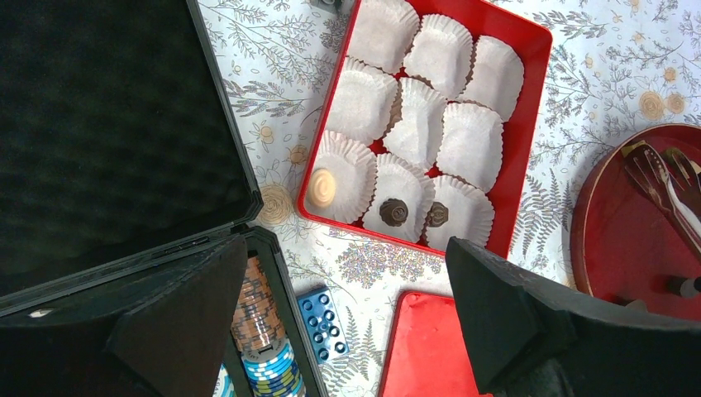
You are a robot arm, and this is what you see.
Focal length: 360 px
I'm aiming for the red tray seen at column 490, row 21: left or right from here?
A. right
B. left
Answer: A
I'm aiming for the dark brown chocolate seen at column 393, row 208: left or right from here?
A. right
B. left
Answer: A
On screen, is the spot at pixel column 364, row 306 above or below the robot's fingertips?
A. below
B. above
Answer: A
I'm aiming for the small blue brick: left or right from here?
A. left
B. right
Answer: A
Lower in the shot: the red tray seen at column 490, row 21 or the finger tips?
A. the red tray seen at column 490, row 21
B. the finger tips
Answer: B
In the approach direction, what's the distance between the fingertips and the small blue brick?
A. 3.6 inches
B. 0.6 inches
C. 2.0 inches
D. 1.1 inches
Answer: C
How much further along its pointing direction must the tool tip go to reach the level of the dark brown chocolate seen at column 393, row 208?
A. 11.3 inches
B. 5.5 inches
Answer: B
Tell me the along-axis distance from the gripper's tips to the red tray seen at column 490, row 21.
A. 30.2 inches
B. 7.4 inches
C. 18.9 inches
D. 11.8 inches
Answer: D
